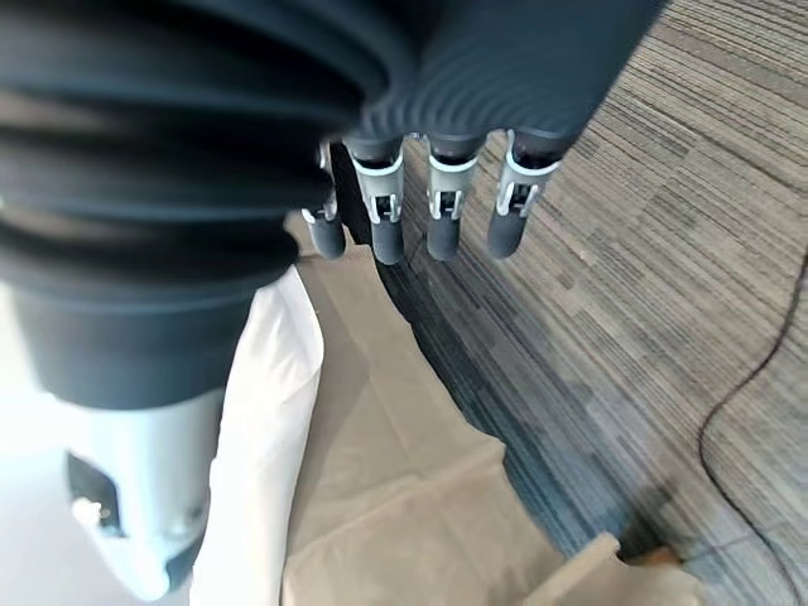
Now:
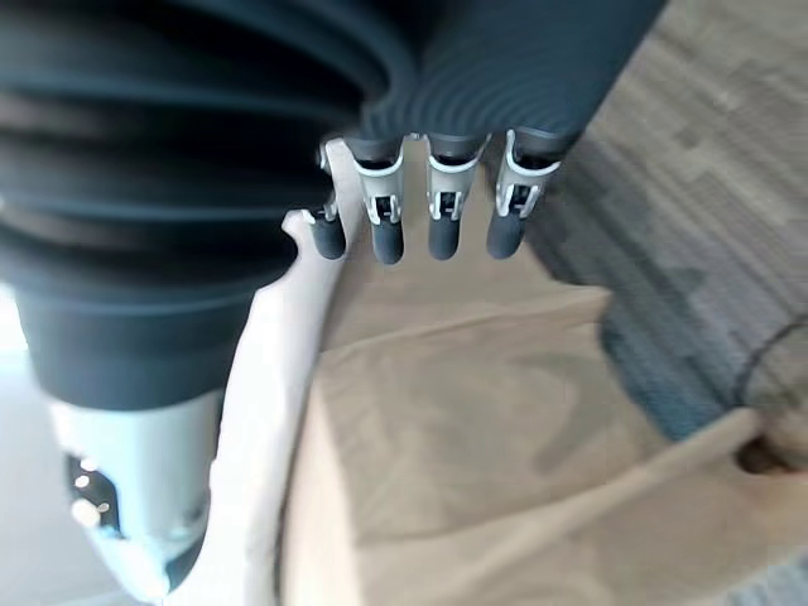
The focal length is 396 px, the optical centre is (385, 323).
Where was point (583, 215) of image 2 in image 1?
[501, 329]
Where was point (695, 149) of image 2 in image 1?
[572, 290]
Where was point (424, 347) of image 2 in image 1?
[367, 527]
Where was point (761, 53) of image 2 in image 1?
[610, 221]
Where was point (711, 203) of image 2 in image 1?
[589, 334]
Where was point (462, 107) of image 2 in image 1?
on the gripper
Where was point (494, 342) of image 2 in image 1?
[422, 507]
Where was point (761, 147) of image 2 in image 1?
[617, 296]
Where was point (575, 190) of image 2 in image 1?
[494, 308]
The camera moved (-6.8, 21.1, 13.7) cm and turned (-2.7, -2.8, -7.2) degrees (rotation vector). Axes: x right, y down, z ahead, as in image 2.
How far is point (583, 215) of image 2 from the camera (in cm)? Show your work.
Match in image 1: (501, 329)
Lens distortion: small
Corrected for the turn = (501, 329) rotated by (2.7, 2.8, 7.2) degrees = (522, 326)
Parallax in y = 326 − 215 = 111 px
Pixels from centre = 326 − 323 = 3 px
Depth = (focal length × move down − pixels from centre × move ahead) ÷ parallax = (396 × 21.1 − 3 × 13.7) ÷ 111 = (8355.6 − 41.1) ÷ 111 = 8314.5 ÷ 111 = 74.9 cm
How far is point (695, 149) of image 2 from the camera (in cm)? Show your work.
Match in image 1: (572, 290)
Lens distortion: small
Corrected for the turn = (572, 290) rotated by (2.7, 2.8, 7.2) degrees = (601, 296)
Parallax in y = 296 − 149 = 147 px
Pixels from centre = 296 − 323 = -27 px
Depth = (focal length × move down − pixels from centre × move ahead) ÷ parallax = (396 × 21.1 − (-27) × 13.7) ÷ 147 = (8355.6 − (-369.9)) ÷ 147 = 8725.5 ÷ 147 = 59.4 cm
